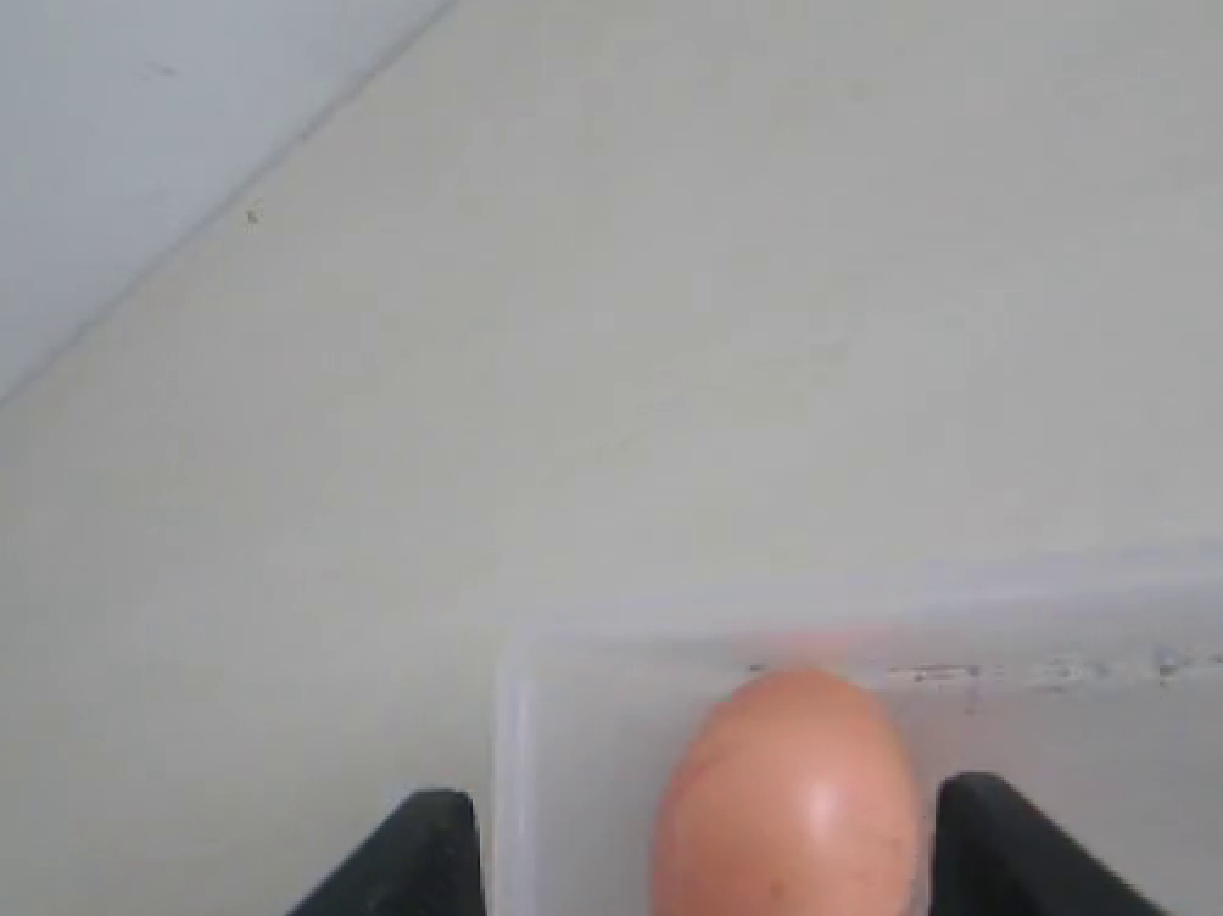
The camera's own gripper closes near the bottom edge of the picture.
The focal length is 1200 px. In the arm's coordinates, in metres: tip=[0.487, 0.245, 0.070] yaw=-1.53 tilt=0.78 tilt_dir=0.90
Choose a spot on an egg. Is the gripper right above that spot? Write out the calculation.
Egg: pixel (788, 853)
Going straight down, the gripper lands at: (1043, 803)
Offset right in the picture ≈ -0.020 m
Offset up in the picture ≈ -0.005 m
Picture right, in the arm's axes = (cos(yaw), sin(yaw)) = (cos(-1.53), sin(-1.53)) = (0.041, -0.999)
Picture up, in the arm's axes = (-sin(yaw), cos(yaw)) = (0.999, 0.041)
Move = offset right · picture right + offset up · picture up = -0.020 · (0.041, -0.999) + (-0.005) · (0.999, 0.041) = (-0.006, 0.020) m
Target = tip + move = (0.487, 0.245) + (-0.006, 0.020) = (0.481, 0.265) m
Length of the move = √((-0.006)² + 0.020²) = 0.021 m
Lined up (within 0.02 m)? 0.021 ≥ 0.02, so no
